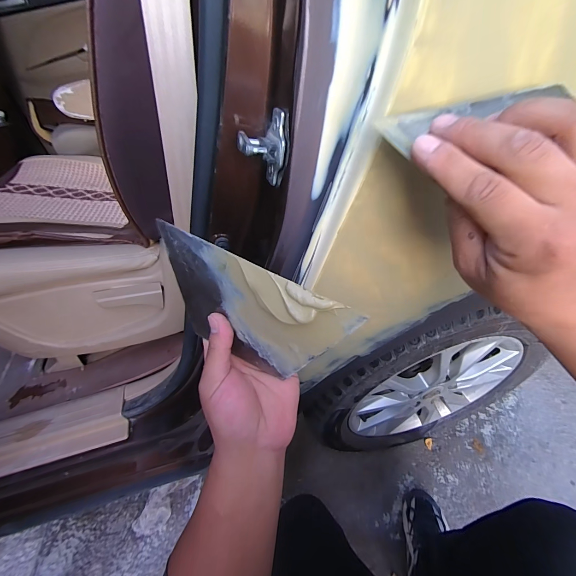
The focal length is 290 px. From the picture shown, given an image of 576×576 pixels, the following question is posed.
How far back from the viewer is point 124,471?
24.13 inches

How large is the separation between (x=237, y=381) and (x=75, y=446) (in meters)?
0.57

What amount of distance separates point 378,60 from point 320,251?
0.15 meters

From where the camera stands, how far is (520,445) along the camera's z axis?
85.9 centimetres

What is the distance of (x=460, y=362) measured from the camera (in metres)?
0.62

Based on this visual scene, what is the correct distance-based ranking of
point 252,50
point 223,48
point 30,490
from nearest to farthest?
point 223,48
point 252,50
point 30,490

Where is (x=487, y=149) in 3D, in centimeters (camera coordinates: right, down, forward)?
(10.9, -7.6, 15.7)

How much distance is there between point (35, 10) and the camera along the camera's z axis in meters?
1.20

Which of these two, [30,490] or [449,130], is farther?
[30,490]

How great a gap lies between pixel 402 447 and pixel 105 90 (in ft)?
3.55

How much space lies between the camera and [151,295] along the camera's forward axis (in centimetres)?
55.7

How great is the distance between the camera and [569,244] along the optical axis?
0.14m

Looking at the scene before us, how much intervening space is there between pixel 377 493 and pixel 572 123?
94.6cm

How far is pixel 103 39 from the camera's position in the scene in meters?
0.34

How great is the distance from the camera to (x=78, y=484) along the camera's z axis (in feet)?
2.02

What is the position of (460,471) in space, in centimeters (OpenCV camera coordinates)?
(50.0, 53.1, 82.9)

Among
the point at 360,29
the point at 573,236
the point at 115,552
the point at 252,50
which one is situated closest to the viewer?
the point at 573,236

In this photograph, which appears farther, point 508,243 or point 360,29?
point 360,29

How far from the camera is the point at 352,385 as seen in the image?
1.750ft

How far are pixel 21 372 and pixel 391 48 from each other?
1.04 m

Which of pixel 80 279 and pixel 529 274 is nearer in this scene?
pixel 529 274

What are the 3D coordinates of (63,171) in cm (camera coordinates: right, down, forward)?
(-59.2, -30.8, 75.5)

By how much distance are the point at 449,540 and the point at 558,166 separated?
0.70m
